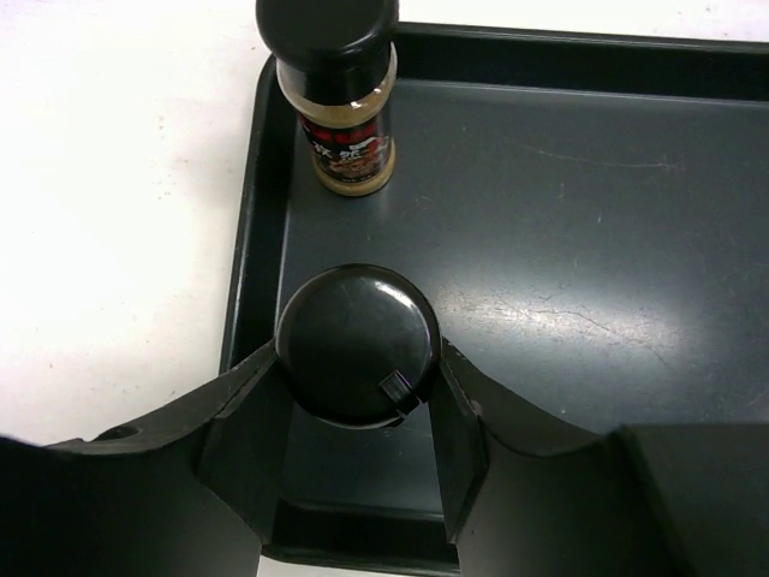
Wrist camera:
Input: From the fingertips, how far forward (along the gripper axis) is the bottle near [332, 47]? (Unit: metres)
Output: 0.052 metres from the fingertips.
